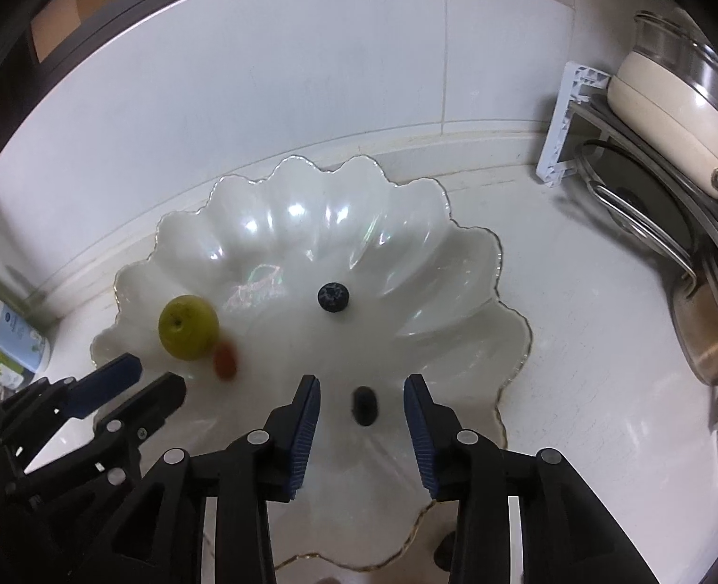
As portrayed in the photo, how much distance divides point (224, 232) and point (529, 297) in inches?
10.44

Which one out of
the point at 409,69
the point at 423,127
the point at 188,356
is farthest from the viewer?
the point at 423,127

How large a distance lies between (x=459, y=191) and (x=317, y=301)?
197 mm

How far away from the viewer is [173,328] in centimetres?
17.0

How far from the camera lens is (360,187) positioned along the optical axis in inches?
8.61

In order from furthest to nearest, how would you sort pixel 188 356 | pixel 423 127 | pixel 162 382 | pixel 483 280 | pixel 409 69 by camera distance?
pixel 423 127
pixel 409 69
pixel 188 356
pixel 483 280
pixel 162 382

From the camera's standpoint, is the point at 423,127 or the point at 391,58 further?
the point at 423,127

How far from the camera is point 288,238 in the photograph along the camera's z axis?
0.792 feet

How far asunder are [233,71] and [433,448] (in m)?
0.27

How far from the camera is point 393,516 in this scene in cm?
10.1

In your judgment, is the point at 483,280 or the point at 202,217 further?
the point at 202,217

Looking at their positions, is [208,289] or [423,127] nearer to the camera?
[208,289]

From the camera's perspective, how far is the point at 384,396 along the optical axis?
0.568 feet

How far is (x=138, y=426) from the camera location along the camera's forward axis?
8.3 centimetres

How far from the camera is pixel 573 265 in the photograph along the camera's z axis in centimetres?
22.6

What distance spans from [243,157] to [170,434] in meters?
0.24

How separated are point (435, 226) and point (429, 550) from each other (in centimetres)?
21.4

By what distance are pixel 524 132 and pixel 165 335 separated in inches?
17.15

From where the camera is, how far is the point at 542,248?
9.43 inches

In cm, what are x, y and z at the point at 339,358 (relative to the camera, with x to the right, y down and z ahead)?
(-1.3, 4.5, 19.3)

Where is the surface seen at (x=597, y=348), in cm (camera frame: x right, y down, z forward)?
(19.9, 4.5, 17.9)

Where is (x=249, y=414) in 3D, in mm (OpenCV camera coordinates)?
(-75, 83, 176)

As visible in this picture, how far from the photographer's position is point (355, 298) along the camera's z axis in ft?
0.71
